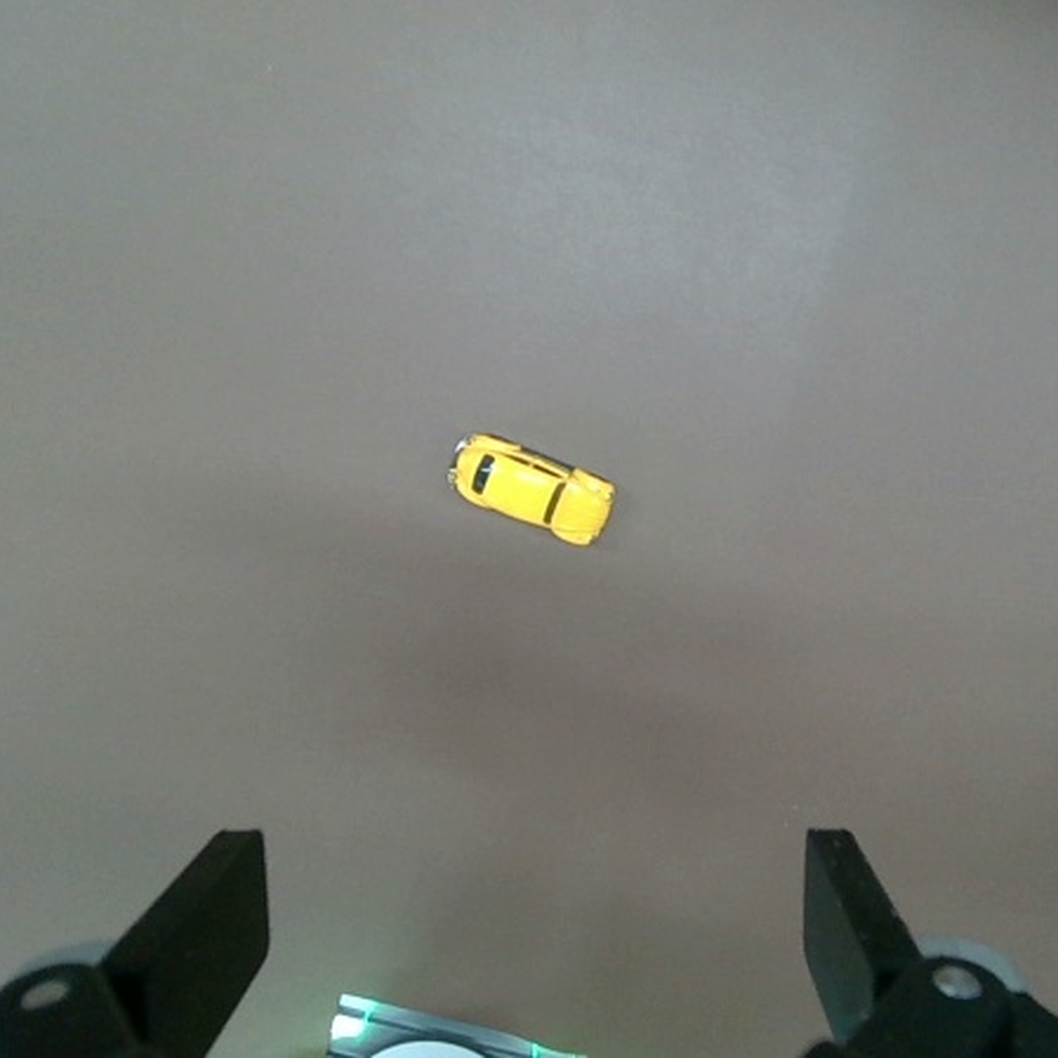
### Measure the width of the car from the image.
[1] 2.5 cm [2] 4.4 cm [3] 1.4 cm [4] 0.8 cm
[2] 4.4 cm

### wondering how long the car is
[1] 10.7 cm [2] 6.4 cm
[1] 10.7 cm

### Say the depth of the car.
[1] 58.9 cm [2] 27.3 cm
[1] 58.9 cm

